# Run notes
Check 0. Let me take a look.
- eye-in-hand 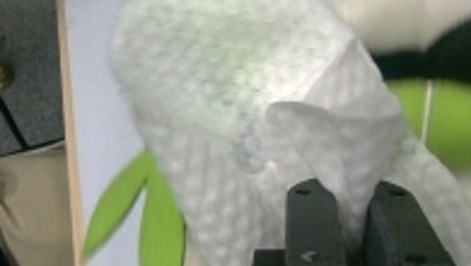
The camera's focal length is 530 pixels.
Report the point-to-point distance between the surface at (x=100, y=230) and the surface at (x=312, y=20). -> The distance from the surface at (x=100, y=230) to the surface at (x=312, y=20) is 15.6 centimeters.
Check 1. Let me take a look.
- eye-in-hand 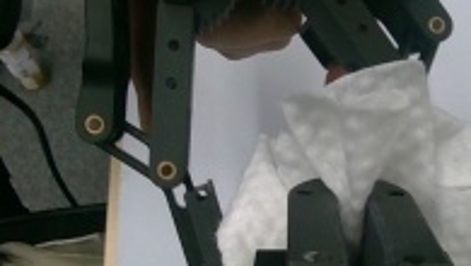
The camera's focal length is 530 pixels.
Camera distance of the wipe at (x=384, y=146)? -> Along the camera's viewing axis, the wipe at (x=384, y=146) is 9.8 centimeters out.
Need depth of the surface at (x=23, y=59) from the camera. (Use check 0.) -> The surface at (x=23, y=59) appears at a camera distance of 129.6 centimeters.
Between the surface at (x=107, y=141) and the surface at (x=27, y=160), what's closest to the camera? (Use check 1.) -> The nearer to the camera, of the surface at (x=107, y=141) and the surface at (x=27, y=160), is the surface at (x=107, y=141).
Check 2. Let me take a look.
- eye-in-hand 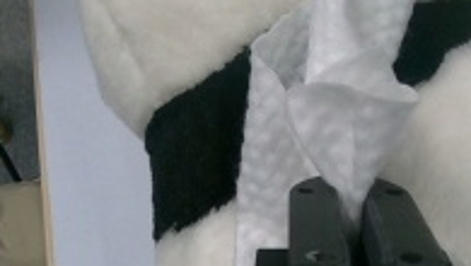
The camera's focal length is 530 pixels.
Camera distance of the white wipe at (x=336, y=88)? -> From where the picture was taken, the white wipe at (x=336, y=88) is about 9.9 centimeters away.
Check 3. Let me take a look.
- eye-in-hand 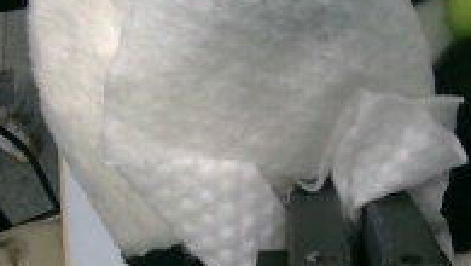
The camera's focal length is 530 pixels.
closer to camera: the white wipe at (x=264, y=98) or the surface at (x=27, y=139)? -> Comparing how far the white wipe at (x=264, y=98) and the surface at (x=27, y=139) are from the camera, the nearer is the white wipe at (x=264, y=98).
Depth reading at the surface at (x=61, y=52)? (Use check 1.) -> The distance from the camera to the surface at (x=61, y=52) is 133.4 centimeters.
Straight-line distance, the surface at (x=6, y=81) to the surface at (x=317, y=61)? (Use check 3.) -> The direct distance between the surface at (x=6, y=81) and the surface at (x=317, y=61) works out to 158.1 centimeters.
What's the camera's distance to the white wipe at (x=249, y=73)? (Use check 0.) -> In camera coordinates, the white wipe at (x=249, y=73) has a depth of 13.8 centimeters.
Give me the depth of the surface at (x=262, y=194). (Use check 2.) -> The estimated depth of the surface at (x=262, y=194) from the camera is 11.6 centimeters.
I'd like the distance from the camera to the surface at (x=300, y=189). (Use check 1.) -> The depth of the surface at (x=300, y=189) is 10.0 centimeters.
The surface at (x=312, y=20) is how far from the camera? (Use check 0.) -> The distance from the camera to the surface at (x=312, y=20) is 13.4 centimeters.
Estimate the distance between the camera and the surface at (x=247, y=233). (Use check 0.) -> The camera sees the surface at (x=247, y=233) at a depth of 11.9 centimeters.
